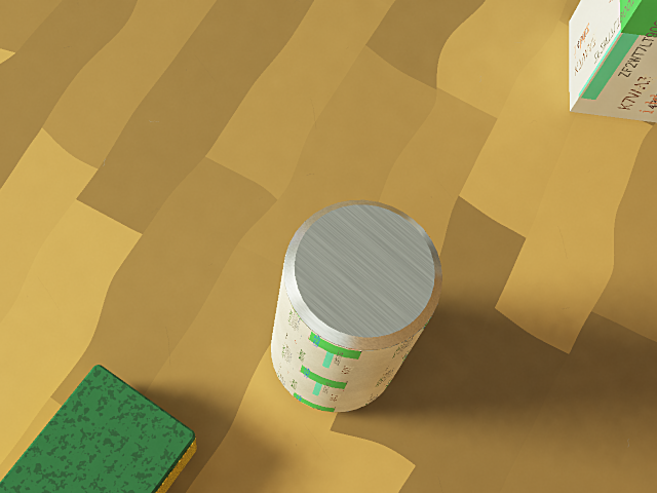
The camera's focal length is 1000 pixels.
Looking at point x=498, y=72 and the can near x=352, y=303, the one further back is point x=498, y=72.
Along the camera's viewing axis, point x=142, y=256 is 0.532 metres out.
Looking through the camera, point x=337, y=348 is about 0.406 metres away.
Between point x=146, y=475 and point x=422, y=5, the greater distance from the camera belongs to point x=422, y=5.
The camera sees point x=571, y=54 at a depth of 0.602 metres.
The distance separating point x=422, y=5 and the can near x=352, y=303 is roughly 0.270 metres.
Between point x=337, y=348 and point x=146, y=475, the distance is 0.117 metres.
